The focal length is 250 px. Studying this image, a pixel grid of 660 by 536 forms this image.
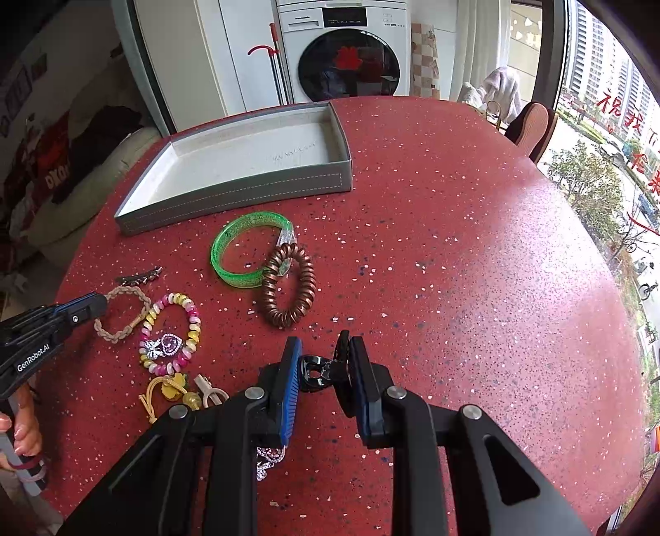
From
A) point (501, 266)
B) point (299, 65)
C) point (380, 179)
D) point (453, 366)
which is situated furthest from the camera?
point (299, 65)

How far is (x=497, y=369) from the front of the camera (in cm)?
13.7

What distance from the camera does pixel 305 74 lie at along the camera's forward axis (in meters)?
0.919

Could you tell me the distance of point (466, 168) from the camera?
0.260 metres

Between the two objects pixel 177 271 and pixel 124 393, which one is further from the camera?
pixel 177 271

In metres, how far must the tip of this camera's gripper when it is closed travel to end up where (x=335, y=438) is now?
0.057

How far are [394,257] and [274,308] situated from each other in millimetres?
101

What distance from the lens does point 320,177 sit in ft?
0.747

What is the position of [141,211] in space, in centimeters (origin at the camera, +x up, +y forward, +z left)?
(8.0, 22.9, 20.9)

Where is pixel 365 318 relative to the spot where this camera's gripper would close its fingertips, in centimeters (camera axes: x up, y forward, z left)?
(1.1, 4.2, -2.8)

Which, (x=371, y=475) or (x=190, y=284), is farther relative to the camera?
(x=190, y=284)

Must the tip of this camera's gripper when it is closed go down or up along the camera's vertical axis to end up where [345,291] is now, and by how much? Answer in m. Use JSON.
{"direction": "up", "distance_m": 0.029}

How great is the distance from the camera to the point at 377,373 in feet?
0.285

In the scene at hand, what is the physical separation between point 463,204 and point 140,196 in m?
0.410

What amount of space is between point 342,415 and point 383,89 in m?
1.382

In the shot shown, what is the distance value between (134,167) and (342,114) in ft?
1.504

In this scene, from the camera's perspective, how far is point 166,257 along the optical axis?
0.743 feet

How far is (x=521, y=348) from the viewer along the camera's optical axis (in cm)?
14.0

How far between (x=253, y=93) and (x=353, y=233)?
1291 mm

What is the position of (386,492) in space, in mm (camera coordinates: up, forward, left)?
(-123, 106, -37)

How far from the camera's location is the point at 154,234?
0.251 meters

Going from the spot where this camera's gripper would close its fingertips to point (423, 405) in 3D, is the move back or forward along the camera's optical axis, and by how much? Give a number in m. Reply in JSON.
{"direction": "back", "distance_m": 0.063}

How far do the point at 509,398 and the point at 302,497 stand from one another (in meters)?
0.147

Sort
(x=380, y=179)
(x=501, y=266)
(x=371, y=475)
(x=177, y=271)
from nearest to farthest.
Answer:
(x=371, y=475) < (x=501, y=266) < (x=177, y=271) < (x=380, y=179)

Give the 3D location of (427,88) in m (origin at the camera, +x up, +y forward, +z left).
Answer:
(1.035, 0.978, -0.557)

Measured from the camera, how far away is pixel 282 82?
32.00 inches

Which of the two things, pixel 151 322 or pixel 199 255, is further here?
pixel 199 255
